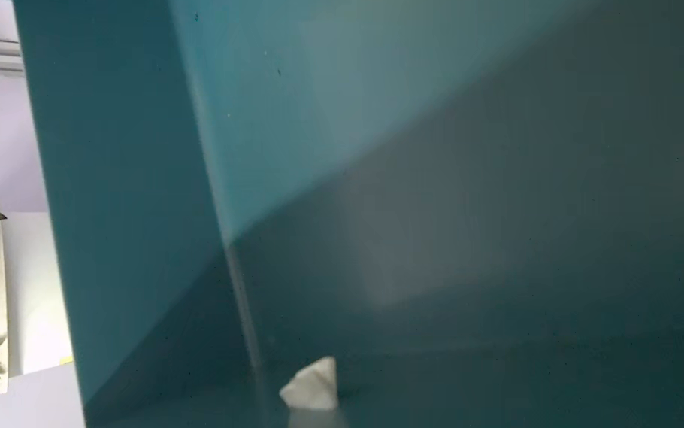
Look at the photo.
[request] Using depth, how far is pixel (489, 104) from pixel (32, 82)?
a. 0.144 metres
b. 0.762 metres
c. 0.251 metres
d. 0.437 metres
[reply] a. 0.144 metres
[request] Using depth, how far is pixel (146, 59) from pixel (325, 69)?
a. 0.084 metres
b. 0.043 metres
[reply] a. 0.084 metres
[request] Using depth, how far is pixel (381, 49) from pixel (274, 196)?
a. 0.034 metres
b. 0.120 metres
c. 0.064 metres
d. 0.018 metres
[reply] c. 0.064 metres
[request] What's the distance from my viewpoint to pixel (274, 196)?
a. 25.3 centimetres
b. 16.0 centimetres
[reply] b. 16.0 centimetres
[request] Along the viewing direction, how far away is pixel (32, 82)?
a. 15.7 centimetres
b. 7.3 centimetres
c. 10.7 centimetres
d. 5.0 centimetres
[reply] a. 15.7 centimetres
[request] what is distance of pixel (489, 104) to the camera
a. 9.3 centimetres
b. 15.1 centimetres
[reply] a. 9.3 centimetres
